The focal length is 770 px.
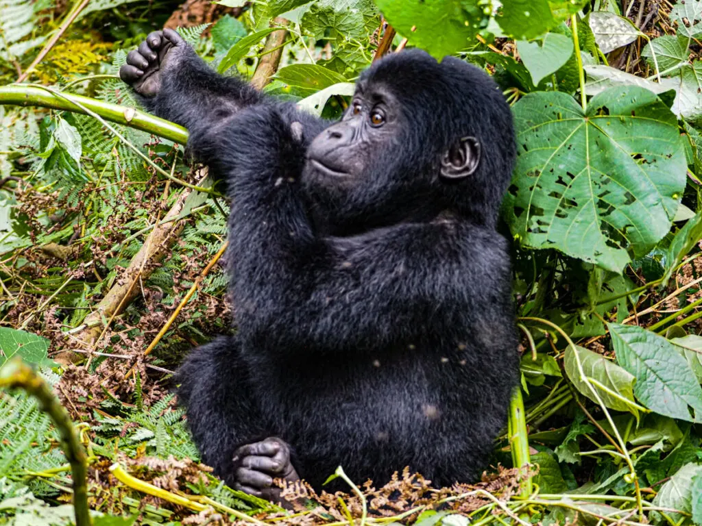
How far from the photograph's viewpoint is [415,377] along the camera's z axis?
272cm

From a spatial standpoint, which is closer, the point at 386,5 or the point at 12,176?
the point at 386,5

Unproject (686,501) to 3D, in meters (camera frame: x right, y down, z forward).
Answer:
(1.17, 0.83, 2.66)

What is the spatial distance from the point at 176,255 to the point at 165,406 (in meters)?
0.90

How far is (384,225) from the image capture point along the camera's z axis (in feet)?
9.12

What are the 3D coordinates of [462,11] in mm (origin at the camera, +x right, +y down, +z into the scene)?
(327, -738, 2248)

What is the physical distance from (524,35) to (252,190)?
106 centimetres

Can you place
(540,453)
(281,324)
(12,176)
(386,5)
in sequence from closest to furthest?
(386,5) < (281,324) < (540,453) < (12,176)

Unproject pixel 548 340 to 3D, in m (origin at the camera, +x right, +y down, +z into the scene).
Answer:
(0.83, 0.33, 3.23)

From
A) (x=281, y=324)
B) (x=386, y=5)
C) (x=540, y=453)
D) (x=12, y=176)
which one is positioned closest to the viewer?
(x=386, y=5)

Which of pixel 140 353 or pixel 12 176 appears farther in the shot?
pixel 12 176

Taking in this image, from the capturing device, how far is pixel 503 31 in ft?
7.43

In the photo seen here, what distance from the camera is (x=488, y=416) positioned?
282cm

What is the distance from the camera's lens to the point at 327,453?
9.09 ft

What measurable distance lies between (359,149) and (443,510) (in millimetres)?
1277

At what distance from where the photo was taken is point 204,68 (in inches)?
122

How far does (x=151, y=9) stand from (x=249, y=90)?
3591 millimetres

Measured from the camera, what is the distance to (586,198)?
2840 mm

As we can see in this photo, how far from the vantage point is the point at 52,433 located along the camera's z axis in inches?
96.7

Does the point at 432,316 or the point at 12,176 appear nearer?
the point at 432,316

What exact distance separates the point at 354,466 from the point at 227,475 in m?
0.47

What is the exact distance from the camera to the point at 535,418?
3307mm

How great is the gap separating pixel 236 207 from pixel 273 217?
159 mm
